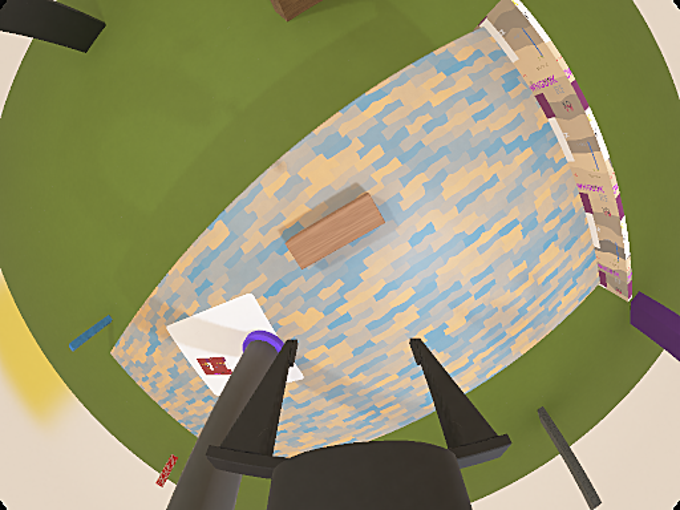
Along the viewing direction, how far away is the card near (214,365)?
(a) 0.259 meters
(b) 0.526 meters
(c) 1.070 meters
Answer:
(b)
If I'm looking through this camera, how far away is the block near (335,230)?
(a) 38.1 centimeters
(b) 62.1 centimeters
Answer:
(a)
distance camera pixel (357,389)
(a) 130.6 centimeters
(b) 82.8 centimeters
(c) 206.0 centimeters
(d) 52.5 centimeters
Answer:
(d)
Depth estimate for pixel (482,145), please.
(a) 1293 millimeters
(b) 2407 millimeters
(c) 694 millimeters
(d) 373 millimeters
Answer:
(d)
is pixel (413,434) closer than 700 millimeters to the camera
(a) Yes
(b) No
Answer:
(b)
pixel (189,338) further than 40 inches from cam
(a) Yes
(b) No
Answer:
(b)
